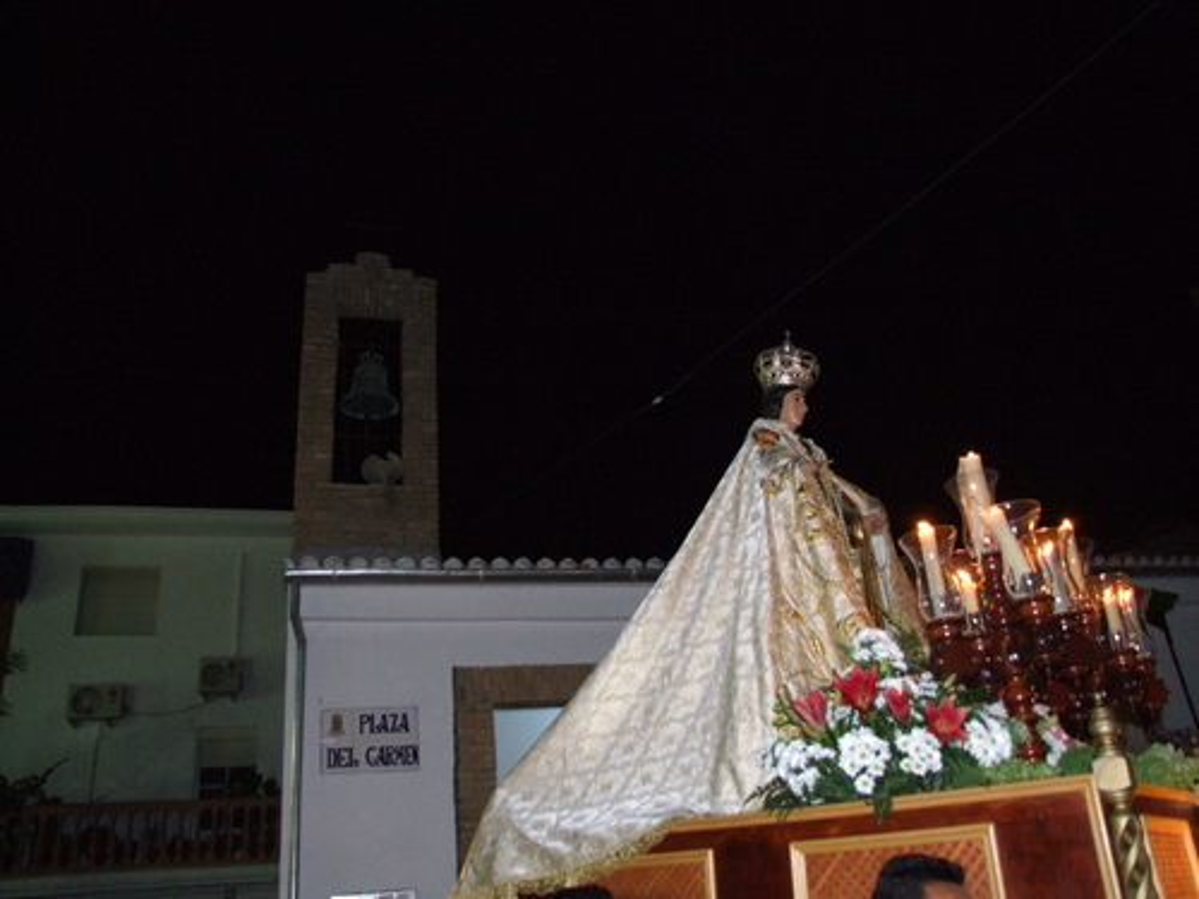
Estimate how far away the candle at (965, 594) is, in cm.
366.4
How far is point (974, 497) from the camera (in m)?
3.922
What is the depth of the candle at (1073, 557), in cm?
387.8
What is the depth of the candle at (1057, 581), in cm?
370.7
